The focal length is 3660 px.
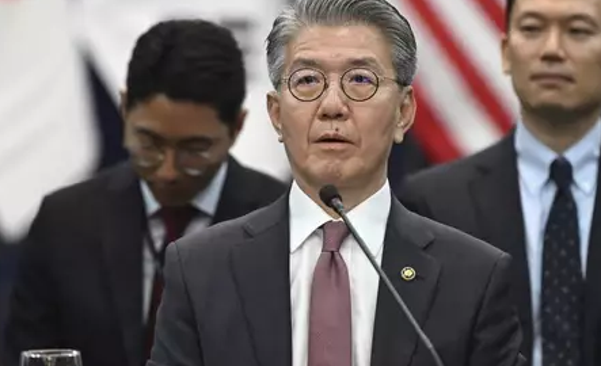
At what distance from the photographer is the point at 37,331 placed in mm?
9350

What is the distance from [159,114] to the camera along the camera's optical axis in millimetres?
9231

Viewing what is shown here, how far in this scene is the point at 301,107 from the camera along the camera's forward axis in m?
6.99

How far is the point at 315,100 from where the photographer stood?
699cm

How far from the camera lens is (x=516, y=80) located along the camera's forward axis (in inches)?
385

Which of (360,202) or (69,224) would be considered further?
(69,224)

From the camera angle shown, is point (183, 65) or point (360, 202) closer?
point (360, 202)

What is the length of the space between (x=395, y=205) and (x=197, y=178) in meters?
2.14

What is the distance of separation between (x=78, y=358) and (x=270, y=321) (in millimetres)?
419

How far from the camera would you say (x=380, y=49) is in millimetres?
7089

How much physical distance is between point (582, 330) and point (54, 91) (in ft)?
8.87

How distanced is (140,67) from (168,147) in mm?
250

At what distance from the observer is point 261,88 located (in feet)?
36.9

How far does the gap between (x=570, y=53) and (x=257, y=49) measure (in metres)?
1.65

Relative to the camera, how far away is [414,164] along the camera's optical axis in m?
11.4

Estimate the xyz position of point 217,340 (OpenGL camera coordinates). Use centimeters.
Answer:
(-16, -30, -690)

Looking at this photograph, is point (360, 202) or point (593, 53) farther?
point (593, 53)

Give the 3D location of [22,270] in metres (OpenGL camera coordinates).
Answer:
(-0.73, -0.23, -9.54)

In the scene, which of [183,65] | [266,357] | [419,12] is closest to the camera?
[266,357]

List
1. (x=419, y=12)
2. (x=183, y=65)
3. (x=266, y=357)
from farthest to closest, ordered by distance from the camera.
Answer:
(x=419, y=12) > (x=183, y=65) > (x=266, y=357)

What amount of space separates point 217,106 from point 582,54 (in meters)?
1.05

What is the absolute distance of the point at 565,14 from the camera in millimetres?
9823

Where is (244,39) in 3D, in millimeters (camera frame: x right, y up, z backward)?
(-170, 437, -11151)
